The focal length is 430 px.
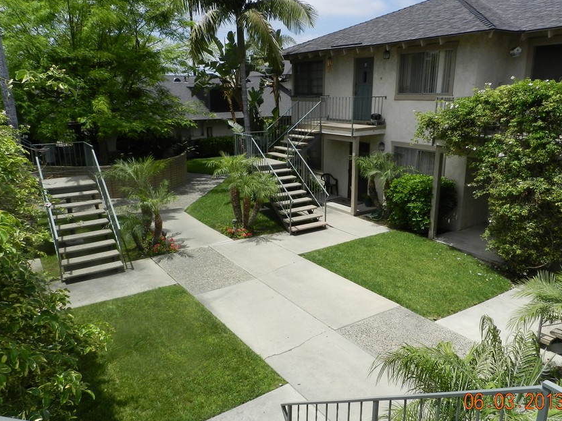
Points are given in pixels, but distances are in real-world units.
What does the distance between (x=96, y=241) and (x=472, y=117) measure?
10.1 meters

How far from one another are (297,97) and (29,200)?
14298 millimetres

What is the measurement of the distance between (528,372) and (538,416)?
8.60 feet

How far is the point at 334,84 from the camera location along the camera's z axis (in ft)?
54.4

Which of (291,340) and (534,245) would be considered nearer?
(291,340)

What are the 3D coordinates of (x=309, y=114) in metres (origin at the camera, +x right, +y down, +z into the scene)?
(1.10, -3.70, 16.67)

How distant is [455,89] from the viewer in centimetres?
1229

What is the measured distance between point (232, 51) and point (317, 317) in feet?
46.5

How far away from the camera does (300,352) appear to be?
7.07 metres

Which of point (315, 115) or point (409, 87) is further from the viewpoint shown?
point (315, 115)

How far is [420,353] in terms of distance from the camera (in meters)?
4.61

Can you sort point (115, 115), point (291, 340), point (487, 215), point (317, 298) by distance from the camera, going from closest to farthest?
point (291, 340)
point (317, 298)
point (487, 215)
point (115, 115)

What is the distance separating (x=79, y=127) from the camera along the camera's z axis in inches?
751

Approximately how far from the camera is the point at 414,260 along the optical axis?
10793 mm

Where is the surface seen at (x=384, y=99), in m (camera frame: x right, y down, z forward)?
(3.45, -3.69, 14.43)

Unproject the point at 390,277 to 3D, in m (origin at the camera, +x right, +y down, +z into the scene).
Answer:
(2.49, 1.52, 9.84)

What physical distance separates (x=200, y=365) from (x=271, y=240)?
6113mm

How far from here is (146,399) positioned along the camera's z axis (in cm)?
600

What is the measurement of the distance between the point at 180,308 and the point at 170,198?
3.90m

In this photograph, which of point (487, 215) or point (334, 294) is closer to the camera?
point (334, 294)

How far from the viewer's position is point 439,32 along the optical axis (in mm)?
11936

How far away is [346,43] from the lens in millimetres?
15173

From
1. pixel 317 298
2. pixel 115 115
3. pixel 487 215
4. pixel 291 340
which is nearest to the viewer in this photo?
pixel 291 340
